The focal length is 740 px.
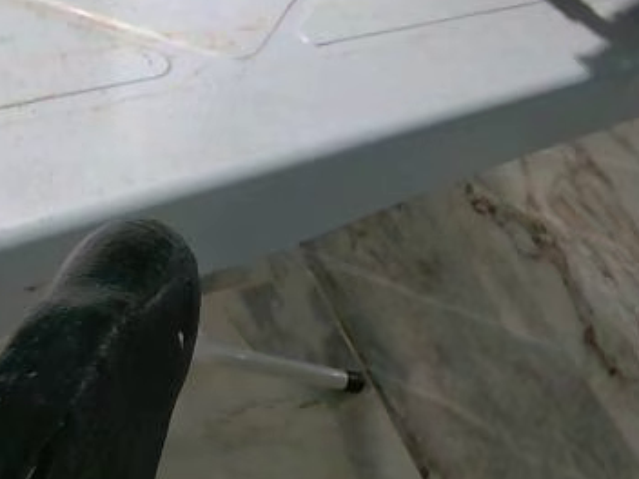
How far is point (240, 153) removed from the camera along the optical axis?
175 mm

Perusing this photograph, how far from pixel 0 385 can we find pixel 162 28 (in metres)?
0.143

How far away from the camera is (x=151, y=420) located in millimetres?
84

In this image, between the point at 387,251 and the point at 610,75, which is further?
the point at 387,251

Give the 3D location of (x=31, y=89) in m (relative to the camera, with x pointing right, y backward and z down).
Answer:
(-0.064, -0.171, -0.034)

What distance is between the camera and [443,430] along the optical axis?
3.057 ft

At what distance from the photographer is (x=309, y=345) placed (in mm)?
947

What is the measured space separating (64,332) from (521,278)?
1.055m

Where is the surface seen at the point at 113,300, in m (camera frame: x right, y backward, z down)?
(-0.021, -0.077, 0.006)

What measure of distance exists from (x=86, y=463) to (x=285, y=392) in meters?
0.858

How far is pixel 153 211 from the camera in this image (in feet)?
0.538

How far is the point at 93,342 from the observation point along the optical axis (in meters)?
0.071

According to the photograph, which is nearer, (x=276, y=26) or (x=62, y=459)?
(x=62, y=459)

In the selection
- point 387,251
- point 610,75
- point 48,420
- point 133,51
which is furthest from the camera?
point 387,251

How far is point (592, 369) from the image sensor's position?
3.367 feet

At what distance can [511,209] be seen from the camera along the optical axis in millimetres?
1139

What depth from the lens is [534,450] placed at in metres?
0.944

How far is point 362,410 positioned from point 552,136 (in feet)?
2.396

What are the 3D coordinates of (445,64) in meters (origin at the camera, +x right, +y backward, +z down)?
(0.037, -0.210, -0.050)

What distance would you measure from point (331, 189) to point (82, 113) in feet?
0.203

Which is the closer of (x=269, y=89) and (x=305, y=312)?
(x=269, y=89)

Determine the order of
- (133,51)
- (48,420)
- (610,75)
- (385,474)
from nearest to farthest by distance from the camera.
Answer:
(48,420)
(133,51)
(610,75)
(385,474)

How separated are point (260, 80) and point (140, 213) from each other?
5.0 cm
